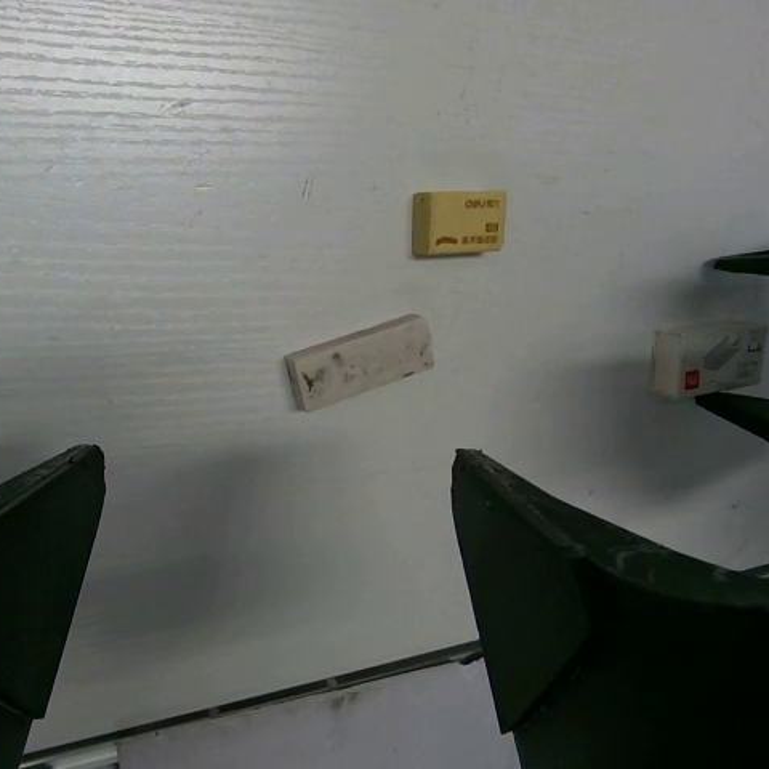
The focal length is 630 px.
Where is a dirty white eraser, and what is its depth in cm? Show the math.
Position in the image: (346, 367)
Opposite edges: (292, 385), (430, 339)
Apparent size = sqrt((430 - 292)**2 + (385 - 339)**2) = 145 px
Physical size ~ 5.6 cm
Distance = focal length * physical size / apparent size = 630 * 5.6 / 145 = 24.3 cm
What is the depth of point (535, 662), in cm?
9.6
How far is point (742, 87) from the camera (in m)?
0.27
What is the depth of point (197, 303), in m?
0.21
